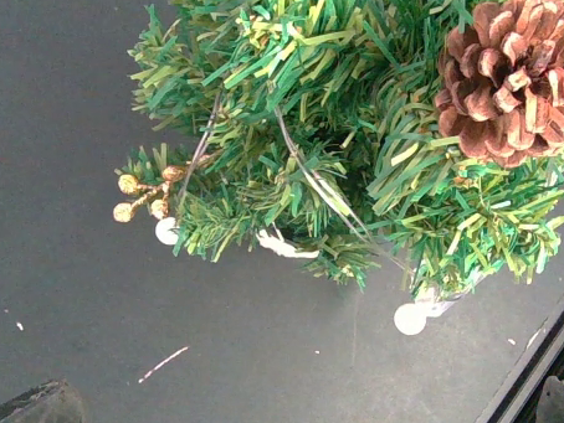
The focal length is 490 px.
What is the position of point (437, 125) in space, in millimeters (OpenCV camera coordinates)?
(44, -24, 137)

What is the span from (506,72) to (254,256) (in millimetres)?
282

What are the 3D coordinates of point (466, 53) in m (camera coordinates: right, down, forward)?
(0.046, -0.039, 0.120)

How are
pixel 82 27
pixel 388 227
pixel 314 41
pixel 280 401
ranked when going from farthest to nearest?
pixel 82 27
pixel 280 401
pixel 388 227
pixel 314 41

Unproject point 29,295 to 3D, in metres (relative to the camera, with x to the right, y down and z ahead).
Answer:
(-0.179, 0.060, 0.352)

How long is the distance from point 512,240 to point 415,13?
0.302ft

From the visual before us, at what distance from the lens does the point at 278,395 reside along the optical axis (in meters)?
0.360

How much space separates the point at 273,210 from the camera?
0.181m

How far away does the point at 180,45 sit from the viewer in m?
0.195

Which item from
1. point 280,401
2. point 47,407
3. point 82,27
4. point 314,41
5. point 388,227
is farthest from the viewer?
point 82,27

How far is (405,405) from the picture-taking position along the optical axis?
14.66 inches

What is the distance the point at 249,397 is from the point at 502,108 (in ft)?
0.991

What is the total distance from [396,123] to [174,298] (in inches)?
10.21

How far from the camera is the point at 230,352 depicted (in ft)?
1.189

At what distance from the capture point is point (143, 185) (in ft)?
0.740

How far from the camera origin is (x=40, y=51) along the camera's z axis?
39.7 cm

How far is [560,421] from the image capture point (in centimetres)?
8.1

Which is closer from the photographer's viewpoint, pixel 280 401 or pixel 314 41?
pixel 314 41

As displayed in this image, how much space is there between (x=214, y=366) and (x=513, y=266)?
24.4 centimetres

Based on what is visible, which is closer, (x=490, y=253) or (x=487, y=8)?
(x=487, y=8)

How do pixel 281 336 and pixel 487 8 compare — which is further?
pixel 281 336

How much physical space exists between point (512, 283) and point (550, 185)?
10.03 inches

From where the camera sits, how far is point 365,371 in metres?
0.374
